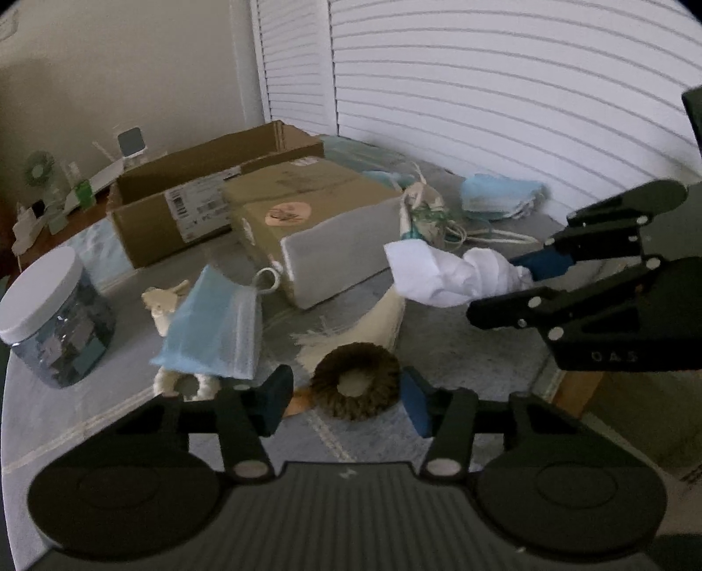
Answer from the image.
Along the camera's viewing axis, the spot at (527, 165) is 30 cm out.
The scene depth at the spot at (529, 172) is 31 cm.
The spot at (566, 189) sits 28 cm from the camera.
The distance from the camera to the spot at (198, 160) is 36 cm.
The spot at (381, 314) and the spot at (348, 142) differ in depth, and the closer of them is the spot at (381, 314).
Measured point to point, the spot at (527, 165) and the spot at (348, 142) are 29 cm apart.
Measured point to point, the spot at (381, 314) and the spot at (566, 189) are 26 cm apart.
From the spot at (198, 160) to the spot at (220, 335) it is 30 cm.
